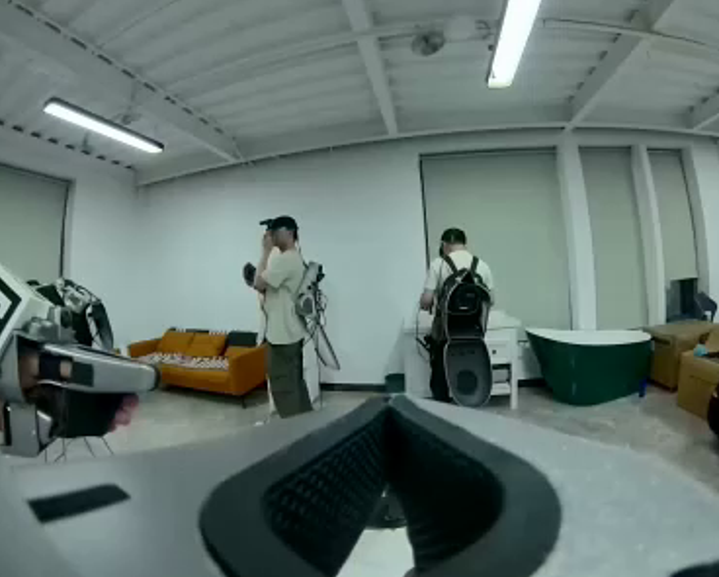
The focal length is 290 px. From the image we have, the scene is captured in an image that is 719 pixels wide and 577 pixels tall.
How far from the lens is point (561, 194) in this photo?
2.825 m

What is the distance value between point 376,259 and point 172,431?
2.623 meters

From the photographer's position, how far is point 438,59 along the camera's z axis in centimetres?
189.4

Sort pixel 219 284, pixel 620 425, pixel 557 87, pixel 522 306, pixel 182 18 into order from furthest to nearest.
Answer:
pixel 219 284, pixel 522 306, pixel 557 87, pixel 620 425, pixel 182 18

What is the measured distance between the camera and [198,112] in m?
2.477

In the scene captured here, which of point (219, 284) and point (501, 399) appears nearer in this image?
point (501, 399)

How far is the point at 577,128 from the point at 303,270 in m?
3.410

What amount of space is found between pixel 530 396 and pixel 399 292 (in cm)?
173.6

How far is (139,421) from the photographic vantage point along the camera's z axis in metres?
2.478

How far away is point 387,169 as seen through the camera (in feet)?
10.319

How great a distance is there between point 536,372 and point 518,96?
2886mm

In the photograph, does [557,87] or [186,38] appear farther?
[557,87]

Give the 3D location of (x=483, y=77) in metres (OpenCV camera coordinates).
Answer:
(1.084, -1.854, 2.082)

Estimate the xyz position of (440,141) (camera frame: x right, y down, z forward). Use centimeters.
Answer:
(90.5, -164.5, 299.3)

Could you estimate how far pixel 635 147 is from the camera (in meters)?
2.443

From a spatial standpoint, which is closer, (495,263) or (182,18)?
(182,18)

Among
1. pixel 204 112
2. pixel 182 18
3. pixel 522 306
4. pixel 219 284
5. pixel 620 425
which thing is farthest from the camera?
pixel 219 284

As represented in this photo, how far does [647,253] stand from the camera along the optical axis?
8.321 ft

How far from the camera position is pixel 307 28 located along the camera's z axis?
1547 millimetres

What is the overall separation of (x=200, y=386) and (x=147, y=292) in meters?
2.018

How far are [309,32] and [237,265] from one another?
276.7 cm

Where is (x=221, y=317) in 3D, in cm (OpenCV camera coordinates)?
(-178.5, 40.1, 370.4)

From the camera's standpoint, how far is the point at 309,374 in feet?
10.149
